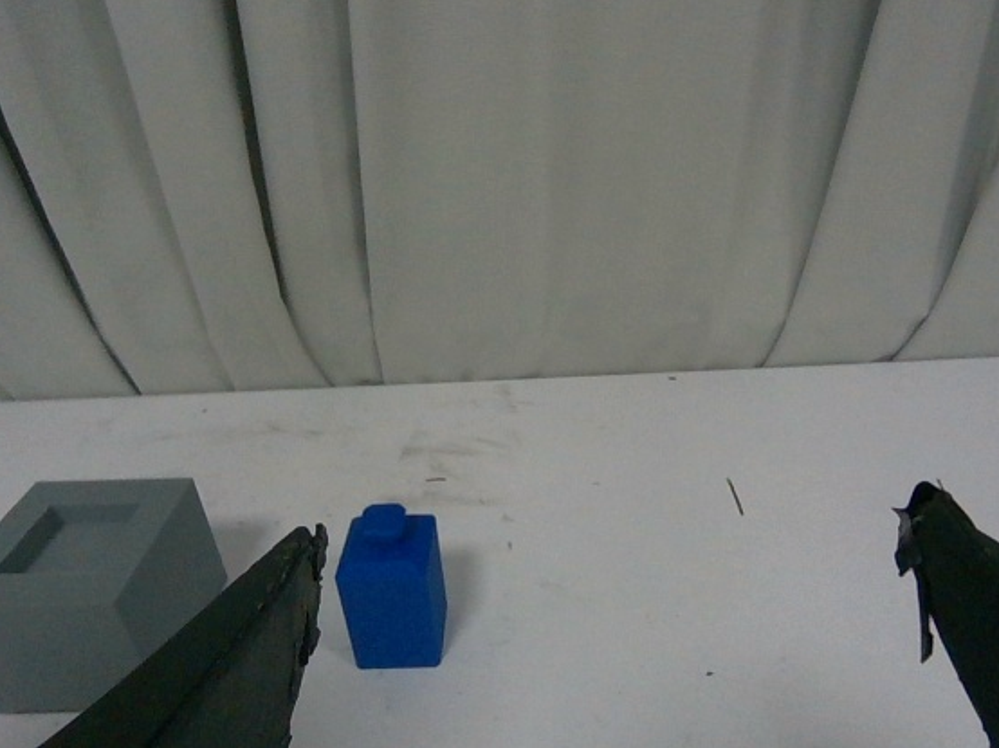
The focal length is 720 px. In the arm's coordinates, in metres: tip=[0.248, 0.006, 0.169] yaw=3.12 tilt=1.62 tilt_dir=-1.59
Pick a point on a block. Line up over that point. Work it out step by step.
Block: at (390, 577)
Going straight down, the gripper lands: below the picture
Gap right in the picture ~ -0.079 m
Gap up in the picture ~ 0.180 m
Picture right, in the arm's axes = (cos(yaw), sin(yaw)) = (cos(3.12), sin(3.12)) = (-1.000, 0.022)
Picture up, in the arm's axes = (-sin(yaw), cos(yaw)) = (-0.022, -1.000)
Move = gap right * picture right + gap up * picture up = -0.079 * (-1.000, 0.022) + 0.180 * (-0.022, -1.000) = (0.075, -0.182) m
Target = tip + move = (0.248, 0.006) + (0.075, -0.182) = (0.323, -0.176) m
Distance to move = sqrt(0.075**2 + (-0.182)**2) = 0.197 m
Already lined up (within 0.02 m)? 0.197 >= 0.02, so no
